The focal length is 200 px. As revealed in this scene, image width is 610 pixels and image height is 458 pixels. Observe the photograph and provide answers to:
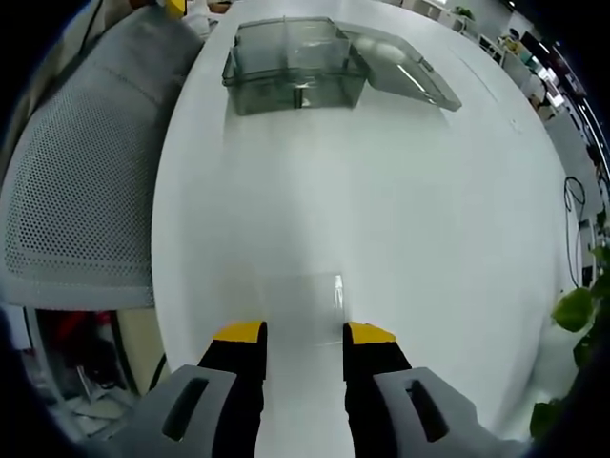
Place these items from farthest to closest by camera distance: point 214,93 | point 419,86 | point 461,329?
point 214,93 → point 419,86 → point 461,329

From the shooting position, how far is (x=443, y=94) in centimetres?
14.1

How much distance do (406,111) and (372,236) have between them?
0.478 feet

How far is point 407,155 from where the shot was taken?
151mm

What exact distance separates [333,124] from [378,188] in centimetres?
6.9

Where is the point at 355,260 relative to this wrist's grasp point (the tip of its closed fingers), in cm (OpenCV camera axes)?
(2.9, -4.4, 0.6)

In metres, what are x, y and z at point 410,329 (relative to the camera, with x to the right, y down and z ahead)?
(0.076, 0.070, 0.121)

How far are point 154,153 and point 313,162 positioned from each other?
6.66 inches

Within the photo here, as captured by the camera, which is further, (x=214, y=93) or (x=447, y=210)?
(x=214, y=93)

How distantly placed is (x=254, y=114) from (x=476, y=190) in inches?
8.96

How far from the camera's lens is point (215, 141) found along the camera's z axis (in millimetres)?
149

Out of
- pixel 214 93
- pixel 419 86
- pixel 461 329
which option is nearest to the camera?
pixel 461 329

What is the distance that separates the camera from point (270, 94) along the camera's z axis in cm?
13.2

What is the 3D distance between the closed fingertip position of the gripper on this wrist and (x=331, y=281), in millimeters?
33

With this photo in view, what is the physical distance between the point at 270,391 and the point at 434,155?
9.49 inches

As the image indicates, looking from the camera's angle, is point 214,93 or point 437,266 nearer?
point 437,266

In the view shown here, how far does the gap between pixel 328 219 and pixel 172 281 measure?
4.88 inches

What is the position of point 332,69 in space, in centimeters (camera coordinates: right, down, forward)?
(2.0, -12.2, 11.2)

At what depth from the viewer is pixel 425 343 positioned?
11.8cm

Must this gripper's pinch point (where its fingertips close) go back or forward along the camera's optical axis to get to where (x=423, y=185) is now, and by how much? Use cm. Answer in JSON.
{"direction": "forward", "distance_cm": 1.9}

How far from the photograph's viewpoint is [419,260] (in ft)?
0.432

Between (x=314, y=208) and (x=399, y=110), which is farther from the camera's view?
(x=399, y=110)

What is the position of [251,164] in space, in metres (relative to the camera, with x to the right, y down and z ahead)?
(-0.042, -0.053, 0.145)

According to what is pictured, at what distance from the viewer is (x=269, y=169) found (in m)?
0.144

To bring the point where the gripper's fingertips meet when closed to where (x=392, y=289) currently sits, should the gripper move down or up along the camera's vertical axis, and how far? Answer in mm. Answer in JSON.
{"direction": "up", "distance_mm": 23}

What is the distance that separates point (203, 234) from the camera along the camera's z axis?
5.22 inches

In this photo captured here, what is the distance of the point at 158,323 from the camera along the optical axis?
0.116 metres
